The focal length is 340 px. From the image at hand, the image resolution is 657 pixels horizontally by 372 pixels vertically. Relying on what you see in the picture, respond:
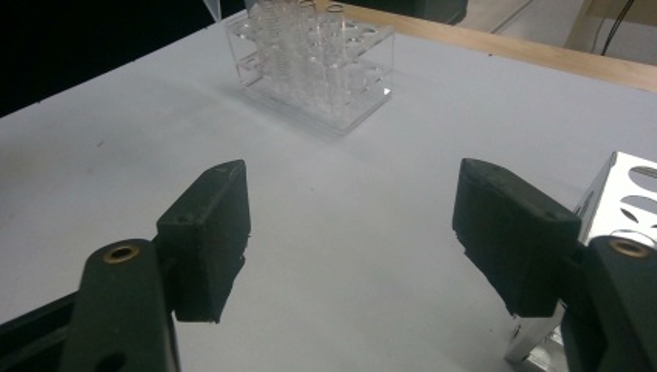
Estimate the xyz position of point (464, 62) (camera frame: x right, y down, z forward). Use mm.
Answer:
(158, -143, 389)

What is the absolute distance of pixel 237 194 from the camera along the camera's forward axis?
92 mm

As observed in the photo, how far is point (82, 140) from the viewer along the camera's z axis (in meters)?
0.349

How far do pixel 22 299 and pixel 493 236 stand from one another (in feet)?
0.968

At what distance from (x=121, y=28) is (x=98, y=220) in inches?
19.75

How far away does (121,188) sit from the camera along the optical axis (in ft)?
0.968

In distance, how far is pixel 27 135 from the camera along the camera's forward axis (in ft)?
1.188

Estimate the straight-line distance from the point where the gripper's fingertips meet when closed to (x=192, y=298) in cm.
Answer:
5.8

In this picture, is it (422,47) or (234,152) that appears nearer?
(234,152)

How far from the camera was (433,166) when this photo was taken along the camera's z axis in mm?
281

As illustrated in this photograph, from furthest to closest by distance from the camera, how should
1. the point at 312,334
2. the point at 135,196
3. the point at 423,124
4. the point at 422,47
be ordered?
the point at 422,47
the point at 423,124
the point at 135,196
the point at 312,334

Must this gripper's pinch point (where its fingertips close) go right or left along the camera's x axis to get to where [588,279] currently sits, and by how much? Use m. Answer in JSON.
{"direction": "right", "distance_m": 0.040}

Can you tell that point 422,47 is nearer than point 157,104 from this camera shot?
No

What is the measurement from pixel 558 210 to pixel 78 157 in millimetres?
395

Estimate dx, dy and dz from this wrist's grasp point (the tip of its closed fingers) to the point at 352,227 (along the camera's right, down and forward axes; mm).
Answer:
(9, 24, 135)

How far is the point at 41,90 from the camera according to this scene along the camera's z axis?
54.7 centimetres

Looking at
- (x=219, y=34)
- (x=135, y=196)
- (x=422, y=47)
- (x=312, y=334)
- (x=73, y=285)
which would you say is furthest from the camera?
(x=219, y=34)

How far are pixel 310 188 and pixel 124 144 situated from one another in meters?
0.205

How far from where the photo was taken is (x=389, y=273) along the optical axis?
219 mm

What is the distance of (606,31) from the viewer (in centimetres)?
119.9

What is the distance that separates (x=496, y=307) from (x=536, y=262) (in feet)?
0.490

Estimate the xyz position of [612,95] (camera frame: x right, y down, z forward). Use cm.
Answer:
(27.6, -8.8, 32.4)

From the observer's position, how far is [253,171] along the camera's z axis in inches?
11.67

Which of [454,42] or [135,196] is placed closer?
[135,196]

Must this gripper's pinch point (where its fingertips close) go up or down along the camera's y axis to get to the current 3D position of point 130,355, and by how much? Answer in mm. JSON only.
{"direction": "down", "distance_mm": 17}

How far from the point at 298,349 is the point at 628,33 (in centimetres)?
156.8

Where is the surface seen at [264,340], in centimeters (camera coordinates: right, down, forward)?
(-3.7, 9.1, 19.7)
